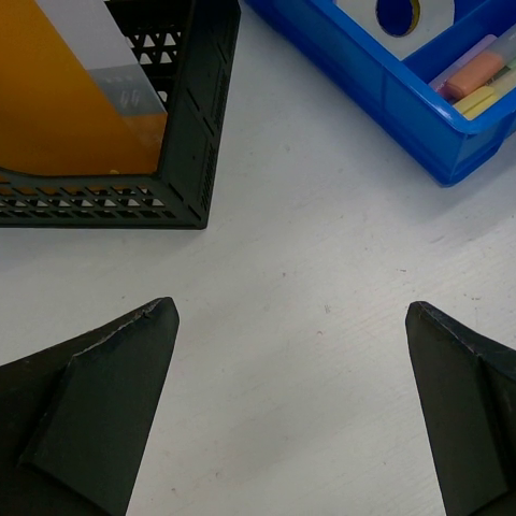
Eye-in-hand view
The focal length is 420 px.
Operator: When adding a border on one side to centre the tape roll, which side is left without a border, right or left?
Robot: Left.
Operator: Splitting the photo down the middle, which half would be wrong to throw away if the tape roll is needed, left or right?
Robot: Right.
